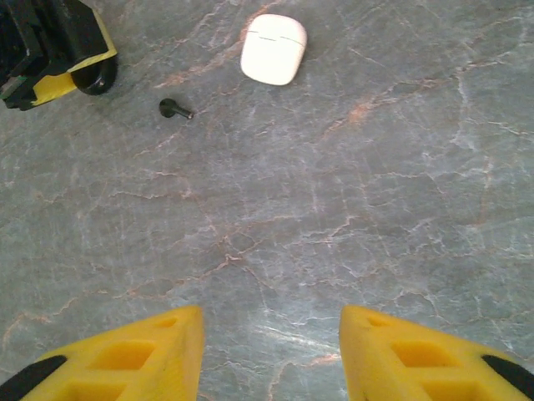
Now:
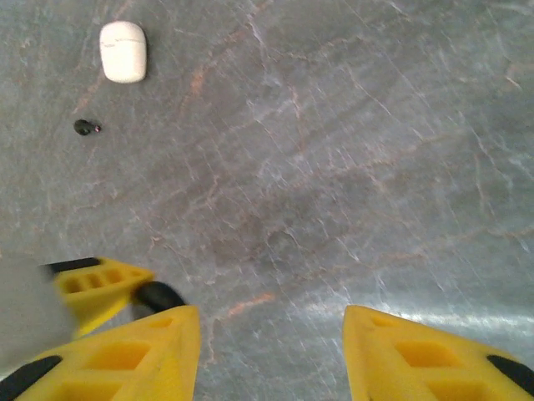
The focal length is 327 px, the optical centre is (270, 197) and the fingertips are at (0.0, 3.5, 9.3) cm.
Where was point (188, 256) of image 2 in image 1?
[275, 288]
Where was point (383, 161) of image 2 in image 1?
out of view
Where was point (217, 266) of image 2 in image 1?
[314, 309]
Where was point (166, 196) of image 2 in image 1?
[267, 217]
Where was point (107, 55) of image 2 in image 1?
[255, 47]
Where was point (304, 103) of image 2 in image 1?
[499, 177]
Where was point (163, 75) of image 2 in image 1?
[312, 89]
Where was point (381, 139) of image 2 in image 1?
out of view
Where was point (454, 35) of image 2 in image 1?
out of view
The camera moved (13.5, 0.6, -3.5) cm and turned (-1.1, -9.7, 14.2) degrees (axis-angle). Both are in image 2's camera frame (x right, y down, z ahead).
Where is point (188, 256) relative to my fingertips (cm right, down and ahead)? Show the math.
Same point in image 1: (275, 288)
Lens distortion: small
Corrected for the turn = (275, 288) rotated by (1.1, 9.7, -14.2) degrees = (352, 272)
Disparity in x = 352 - 188 = 164 px
Pixels from centre = 352 - 270 = 82 px
Depth = (focal length * move right - pixels from centre * move ahead) / disparity = (327 * 13.5 - 82 * (-3.5)) / 164 = (4414.5 - (-287)) / 164 = 4701.5 / 164 = 28.7 cm
Right of the camera = (x - centre x) * depth / focal length = (188 - 270) * 28.7 / 327 = -7.2 cm
Down from the camera = (y - centre y) * depth / focal length = (256 - 197) * 28.7 / 327 = 5.2 cm
Offset = (right, down, depth) - fingertips = (-7.2, 5.2, 28.7) - (0.0, 3.5, 9.3) = (-7.2, 1.7, 19.4) cm
If I closed now, would that point be between the fingertips? no
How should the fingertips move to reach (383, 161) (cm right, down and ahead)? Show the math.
Same point in image 1: out of view, so can't triangulate
Depth: about 17.9 cm
Right of the camera = (x - centre x) * depth / focal length = (383 - 270) * 17.9 / 327 = 6.2 cm
Down from the camera = (y - centre y) * depth / focal length = (161 - 197) * 17.9 / 327 = -2.0 cm
Offset = (right, down, depth) - fingertips = (6.2, -2.0, 17.9) - (0.0, 3.5, 9.3) = (6.2, -5.5, 8.6) cm
If I closed now, would that point be between the fingertips? no
